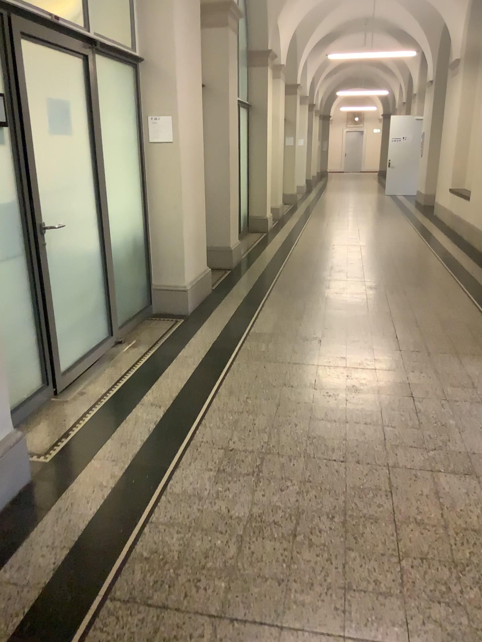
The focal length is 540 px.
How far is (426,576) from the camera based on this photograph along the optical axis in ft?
6.34

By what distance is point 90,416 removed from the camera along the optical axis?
122 inches

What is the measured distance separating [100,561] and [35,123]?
2.34 m

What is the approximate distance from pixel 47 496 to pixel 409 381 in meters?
2.32

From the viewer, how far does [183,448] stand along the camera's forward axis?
109 inches

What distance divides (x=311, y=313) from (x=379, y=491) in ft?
8.70

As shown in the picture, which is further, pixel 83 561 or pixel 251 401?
pixel 251 401

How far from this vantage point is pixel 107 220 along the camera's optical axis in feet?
13.3

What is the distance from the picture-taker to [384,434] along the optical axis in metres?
2.88

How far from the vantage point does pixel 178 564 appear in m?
1.99

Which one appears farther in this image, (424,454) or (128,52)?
(128,52)

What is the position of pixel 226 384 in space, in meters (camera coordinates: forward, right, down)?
(3.54, -0.09, 0.46)

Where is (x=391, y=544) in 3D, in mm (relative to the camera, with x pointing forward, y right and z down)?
(2088, 592, 900)

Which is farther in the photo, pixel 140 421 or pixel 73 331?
pixel 73 331

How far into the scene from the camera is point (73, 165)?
3473mm

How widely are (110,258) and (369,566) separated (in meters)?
2.94

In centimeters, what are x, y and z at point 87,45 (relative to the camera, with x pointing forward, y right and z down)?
(354, -101, -178)

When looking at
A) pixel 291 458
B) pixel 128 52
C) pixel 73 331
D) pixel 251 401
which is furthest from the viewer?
pixel 128 52

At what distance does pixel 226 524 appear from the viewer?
2.20m

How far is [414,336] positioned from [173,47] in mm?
3063

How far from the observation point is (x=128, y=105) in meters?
4.53

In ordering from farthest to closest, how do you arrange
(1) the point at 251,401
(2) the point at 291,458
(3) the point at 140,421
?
(1) the point at 251,401 > (3) the point at 140,421 > (2) the point at 291,458

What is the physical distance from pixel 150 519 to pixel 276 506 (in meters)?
0.54
